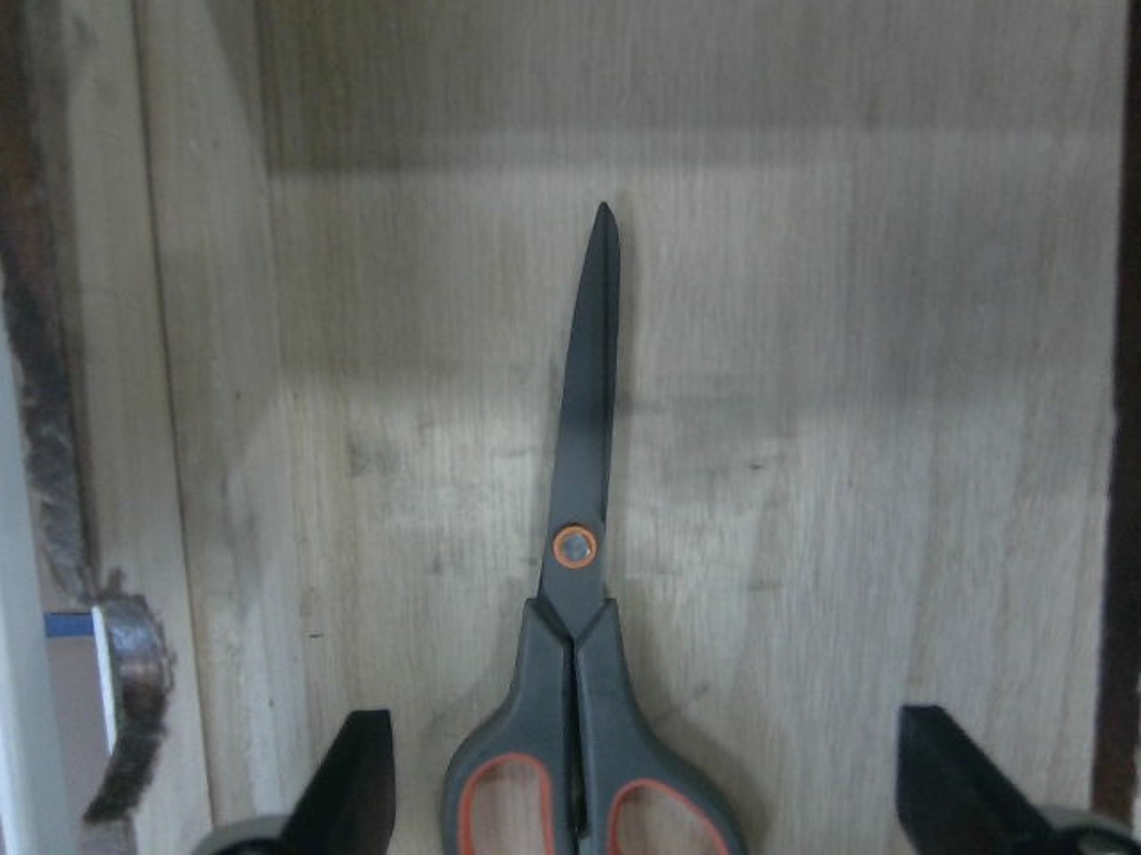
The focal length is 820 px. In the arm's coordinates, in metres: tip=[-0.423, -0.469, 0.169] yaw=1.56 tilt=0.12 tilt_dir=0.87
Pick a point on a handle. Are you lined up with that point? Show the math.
Handle: at (628, 757)
Spot straight below the gripper: (608, 630)
Error right in the image: about 0.004 m
Error up in the image: about -0.034 m
Image right, in the arm's axes = (cos(yaw), sin(yaw)) = (cos(1.56), sin(1.56)) = (0.011, 1.000)
Image up, in the arm's axes = (-sin(yaw), cos(yaw)) = (-1.000, 0.011)
Move = error right * image right + error up * image up = 0.004 * (0.011, 1.000) + (-0.034) * (-1.000, 0.011) = (0.034, 0.004) m
Target = tip + move = (-0.423, -0.469) + (0.034, 0.004) = (-0.389, -0.465) m
Distance to move = sqrt(0.034^2 + 0.004^2) = 0.034 m
Lined up (within 0.02 m)? 0.034 >= 0.02, so no
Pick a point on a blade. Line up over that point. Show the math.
Blade: at (580, 481)
Spot straight below the gripper: (608, 630)
Error right in the image: about -0.006 m
Error up in the image: about 0.037 m
Image right, in the arm's axes = (cos(yaw), sin(yaw)) = (cos(1.56), sin(1.56)) = (0.011, 1.000)
Image up, in the arm's axes = (-sin(yaw), cos(yaw)) = (-1.000, 0.011)
Move = error right * image right + error up * image up = -0.006 * (0.011, 1.000) + 0.037 * (-1.000, 0.011) = (-0.037, -0.006) m
Target = tip + move = (-0.423, -0.469) + (-0.037, -0.006) = (-0.460, -0.475) m
Distance to move = sqrt((-0.037)^2 + (-0.006)^2) = 0.037 m
Lined up already (within 0.02 m)? 0.037 >= 0.02, so no
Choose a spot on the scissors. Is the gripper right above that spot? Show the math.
Scissors: at (567, 720)
Spot straight below the gripper: (608, 630)
Error right in the image: about -0.010 m
Error up in the image: about -0.024 m
Image right, in the arm's axes = (cos(yaw), sin(yaw)) = (cos(1.56), sin(1.56)) = (0.011, 1.000)
Image up, in the arm's axes = (-sin(yaw), cos(yaw)) = (-1.000, 0.011)
Move = error right * image right + error up * image up = -0.010 * (0.011, 1.000) + (-0.024) * (-1.000, 0.011) = (0.024, -0.010) m
Target = tip + move = (-0.423, -0.469) + (0.024, -0.010) = (-0.399, -0.479) m
Distance to move = sqrt(0.024^2 + (-0.010)^2) = 0.026 m
Lined up (within 0.02 m)? 0.026 >= 0.02, so no
